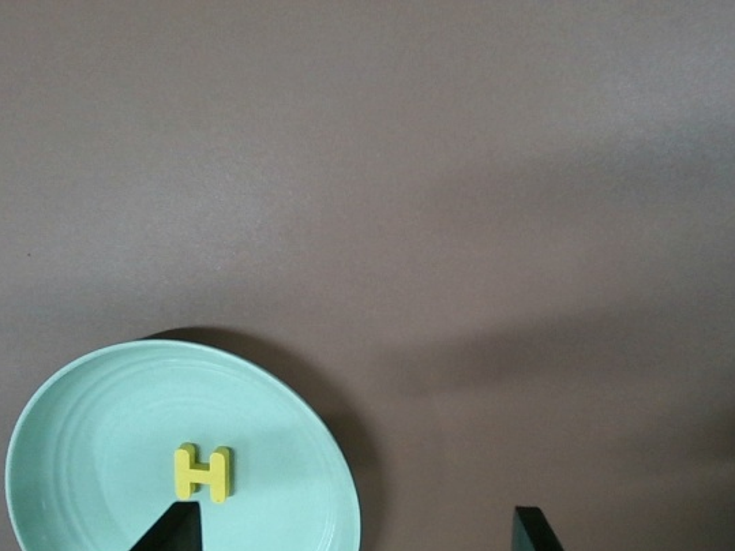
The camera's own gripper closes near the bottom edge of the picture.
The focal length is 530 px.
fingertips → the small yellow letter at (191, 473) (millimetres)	167
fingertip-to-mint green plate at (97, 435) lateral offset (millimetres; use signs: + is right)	-159
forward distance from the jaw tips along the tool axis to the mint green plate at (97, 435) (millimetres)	138
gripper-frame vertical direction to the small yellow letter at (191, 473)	down
